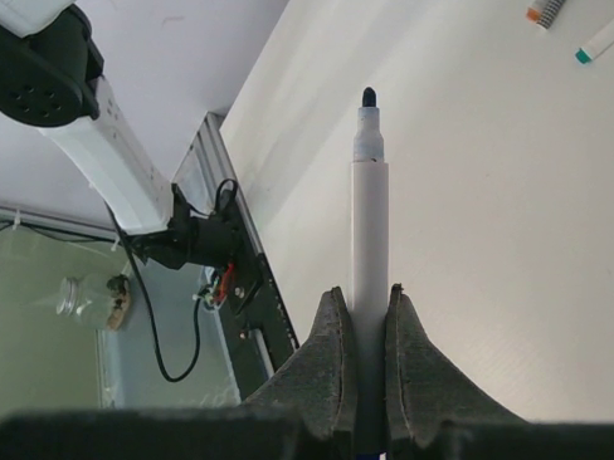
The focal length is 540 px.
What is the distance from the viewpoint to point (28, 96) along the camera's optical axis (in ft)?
1.442

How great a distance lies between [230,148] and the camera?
33.97 inches

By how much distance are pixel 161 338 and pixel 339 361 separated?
86.3 centimetres

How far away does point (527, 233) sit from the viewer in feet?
1.258

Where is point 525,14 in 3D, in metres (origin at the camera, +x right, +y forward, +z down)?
(0.180, 0.431, -0.179)

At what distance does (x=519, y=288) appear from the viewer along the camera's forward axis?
1.246ft

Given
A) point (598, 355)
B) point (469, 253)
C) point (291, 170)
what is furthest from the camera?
point (291, 170)

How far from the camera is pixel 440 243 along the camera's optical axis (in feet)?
1.491

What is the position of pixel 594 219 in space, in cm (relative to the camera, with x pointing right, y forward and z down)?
(19.2, 34.1, -0.7)

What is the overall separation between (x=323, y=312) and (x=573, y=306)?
278 mm

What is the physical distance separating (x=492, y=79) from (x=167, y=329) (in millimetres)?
656

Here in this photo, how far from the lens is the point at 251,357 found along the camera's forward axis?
664 millimetres

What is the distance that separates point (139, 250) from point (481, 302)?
0.427 m

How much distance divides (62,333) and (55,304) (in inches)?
3.90

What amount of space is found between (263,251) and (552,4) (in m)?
0.440

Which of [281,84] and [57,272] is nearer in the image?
[281,84]

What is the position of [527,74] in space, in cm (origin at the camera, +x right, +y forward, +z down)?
(17.6, 41.6, -12.4)

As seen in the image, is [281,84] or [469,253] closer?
[469,253]

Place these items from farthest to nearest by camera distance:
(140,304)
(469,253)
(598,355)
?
(140,304)
(469,253)
(598,355)

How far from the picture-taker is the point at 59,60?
438mm

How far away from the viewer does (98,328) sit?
112.0 cm

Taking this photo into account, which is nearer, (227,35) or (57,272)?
(227,35)

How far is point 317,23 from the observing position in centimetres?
72.2
